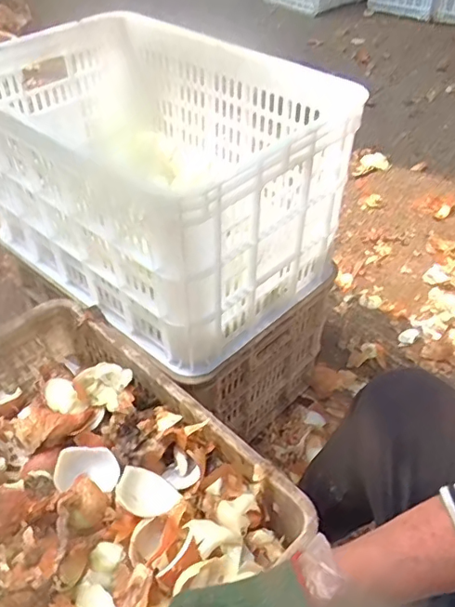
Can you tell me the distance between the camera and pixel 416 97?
5.464ft

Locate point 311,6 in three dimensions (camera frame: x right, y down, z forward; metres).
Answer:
(0.354, -1.249, 2.389)

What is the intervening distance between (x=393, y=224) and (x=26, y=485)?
3.467 feet

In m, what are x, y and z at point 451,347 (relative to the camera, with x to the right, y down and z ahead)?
(0.434, 0.086, 1.047)

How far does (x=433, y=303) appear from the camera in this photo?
115.6 centimetres

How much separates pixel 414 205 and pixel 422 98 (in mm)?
472

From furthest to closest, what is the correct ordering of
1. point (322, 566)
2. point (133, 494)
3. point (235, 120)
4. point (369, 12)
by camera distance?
point (369, 12), point (235, 120), point (133, 494), point (322, 566)

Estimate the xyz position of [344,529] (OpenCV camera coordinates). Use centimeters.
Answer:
(15.1, 29.3, 67.8)

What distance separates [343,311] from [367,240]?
23.8cm

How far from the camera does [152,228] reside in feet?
1.992

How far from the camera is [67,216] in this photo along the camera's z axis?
0.748m

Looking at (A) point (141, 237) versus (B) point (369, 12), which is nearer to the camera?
(A) point (141, 237)

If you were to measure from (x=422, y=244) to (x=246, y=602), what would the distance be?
3.679 feet

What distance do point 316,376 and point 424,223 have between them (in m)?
0.517

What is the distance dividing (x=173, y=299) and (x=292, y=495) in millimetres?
272

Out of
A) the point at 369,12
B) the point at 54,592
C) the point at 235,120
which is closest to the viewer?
the point at 54,592

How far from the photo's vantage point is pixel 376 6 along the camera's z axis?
6.568 ft

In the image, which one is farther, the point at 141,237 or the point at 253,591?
the point at 141,237

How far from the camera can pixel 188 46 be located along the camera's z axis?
0.924 meters

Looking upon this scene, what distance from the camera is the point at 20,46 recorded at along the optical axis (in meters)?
0.877

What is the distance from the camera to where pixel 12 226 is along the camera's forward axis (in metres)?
0.938

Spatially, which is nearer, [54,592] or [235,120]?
[54,592]

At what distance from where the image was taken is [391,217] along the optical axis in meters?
1.360
